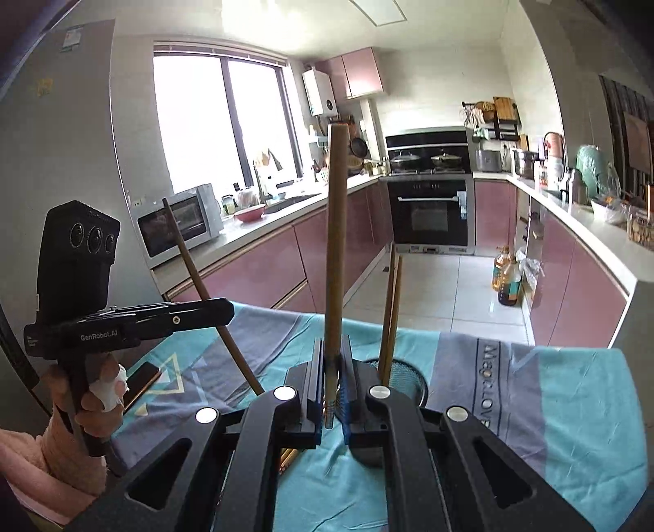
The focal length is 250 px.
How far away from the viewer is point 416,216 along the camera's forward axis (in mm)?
2239

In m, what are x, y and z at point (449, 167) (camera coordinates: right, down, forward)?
(1.135, -1.085, 1.979)

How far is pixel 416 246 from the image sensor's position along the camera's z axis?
2.383m

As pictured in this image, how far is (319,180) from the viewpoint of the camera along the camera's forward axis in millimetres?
2302

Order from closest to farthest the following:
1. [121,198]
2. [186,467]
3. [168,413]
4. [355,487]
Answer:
[186,467] → [355,487] → [168,413] → [121,198]

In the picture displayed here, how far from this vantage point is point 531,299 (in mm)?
1127

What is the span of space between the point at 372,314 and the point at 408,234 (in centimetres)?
107.8

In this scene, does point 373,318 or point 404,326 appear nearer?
point 404,326

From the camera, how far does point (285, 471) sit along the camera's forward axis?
0.226 m

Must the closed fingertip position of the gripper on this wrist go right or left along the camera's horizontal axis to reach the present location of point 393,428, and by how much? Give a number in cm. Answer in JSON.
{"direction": "right", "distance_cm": 1.8}

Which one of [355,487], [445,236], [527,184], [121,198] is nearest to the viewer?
[355,487]

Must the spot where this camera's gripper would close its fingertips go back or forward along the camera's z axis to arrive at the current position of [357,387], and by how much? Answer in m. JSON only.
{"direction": "back", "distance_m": 0.044}

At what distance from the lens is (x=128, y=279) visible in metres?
0.509

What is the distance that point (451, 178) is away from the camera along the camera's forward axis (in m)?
1.887

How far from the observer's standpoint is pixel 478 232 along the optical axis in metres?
1.995

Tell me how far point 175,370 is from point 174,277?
422 millimetres

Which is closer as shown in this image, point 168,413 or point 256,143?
point 168,413

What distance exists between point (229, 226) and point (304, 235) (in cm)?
40.8

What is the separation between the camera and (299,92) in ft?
6.388

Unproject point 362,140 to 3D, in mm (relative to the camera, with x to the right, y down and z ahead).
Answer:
(394, -1644, 2564)

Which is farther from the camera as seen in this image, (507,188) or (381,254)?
(381,254)

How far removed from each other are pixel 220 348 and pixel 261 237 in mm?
697

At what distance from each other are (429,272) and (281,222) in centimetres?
142.7

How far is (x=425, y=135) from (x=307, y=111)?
1.223 meters

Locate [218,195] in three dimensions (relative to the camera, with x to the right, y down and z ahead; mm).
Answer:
(-770, -607, 1559)

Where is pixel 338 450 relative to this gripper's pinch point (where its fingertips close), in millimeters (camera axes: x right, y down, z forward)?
(10, 158, 115)

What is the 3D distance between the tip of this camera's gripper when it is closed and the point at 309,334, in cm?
32.2
